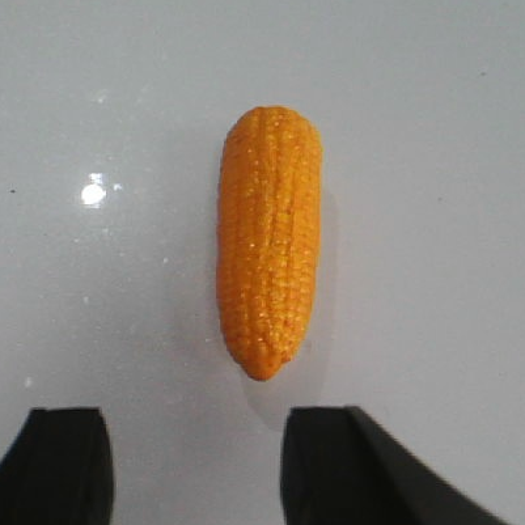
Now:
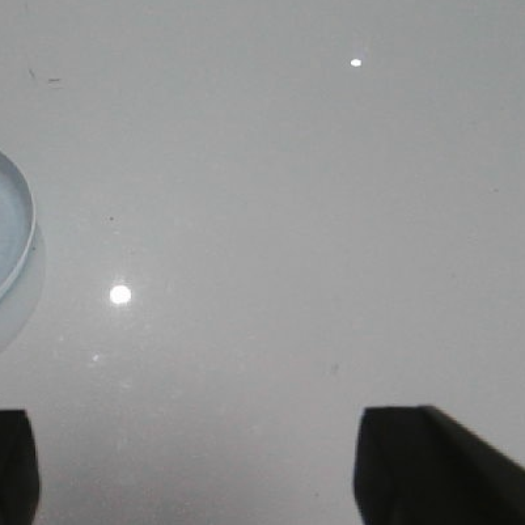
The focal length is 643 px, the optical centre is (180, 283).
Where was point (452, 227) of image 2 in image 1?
[431, 134]
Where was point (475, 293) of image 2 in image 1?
[468, 219]
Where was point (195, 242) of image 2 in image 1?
[120, 206]
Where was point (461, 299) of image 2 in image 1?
[451, 229]
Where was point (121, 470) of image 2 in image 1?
hidden
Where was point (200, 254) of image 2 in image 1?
[129, 221]
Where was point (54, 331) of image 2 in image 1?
out of view
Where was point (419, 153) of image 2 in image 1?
[382, 40]
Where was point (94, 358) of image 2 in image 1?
[17, 378]
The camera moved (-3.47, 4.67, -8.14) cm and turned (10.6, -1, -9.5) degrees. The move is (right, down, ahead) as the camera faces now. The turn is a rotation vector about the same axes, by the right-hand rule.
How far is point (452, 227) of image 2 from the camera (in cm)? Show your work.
In image 1: (431, 134)
Lens distortion: small
Corrected for the turn = (431, 134) rotated by (-10.6, 1, 9.5) degrees = (450, 298)
Disparity in y = 298 − 227 = 71 px
Pixels from centre = 298 − 283 = 15 px
Depth = (focal length × move down − pixels from centre × move ahead) ÷ disparity = (643 × 4.67 − 15 × (-8.14)) ÷ 71 = (3002.81 − (-122.1)) ÷ 71 = 3124.91 ÷ 71 = 44.0 cm
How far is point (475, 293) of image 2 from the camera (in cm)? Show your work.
In image 1: (468, 219)
Lens distortion: small
Corrected for the turn = (468, 219) rotated by (-10.6, 1, 9.5) degrees = (480, 388)
Disparity in y = 388 − 293 = 95 px
Pixels from centre = 388 − 283 = 105 px
Depth = (focal length × move down − pixels from centre × move ahead) ÷ disparity = (643 × 4.67 − 105 × (-8.14)) ÷ 95 = (3002.81 − (-854.7)) ÷ 95 = 3857.51 ÷ 95 = 40.6 cm
